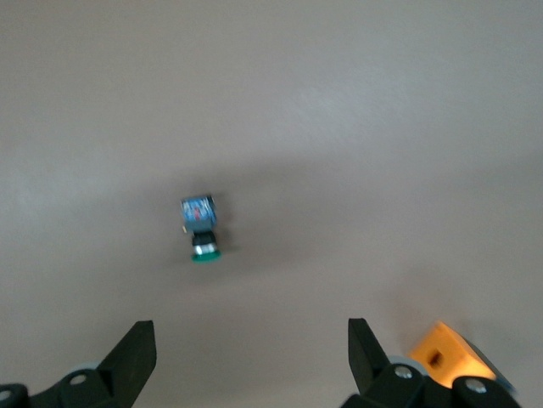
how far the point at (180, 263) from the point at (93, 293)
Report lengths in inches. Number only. 5.2
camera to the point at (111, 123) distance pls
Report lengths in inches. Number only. 15.8
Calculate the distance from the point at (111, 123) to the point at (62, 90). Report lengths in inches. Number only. 2.8
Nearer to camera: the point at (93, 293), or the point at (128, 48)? point at (128, 48)
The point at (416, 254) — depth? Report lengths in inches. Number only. 16.3
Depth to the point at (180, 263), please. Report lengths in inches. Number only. 17.0
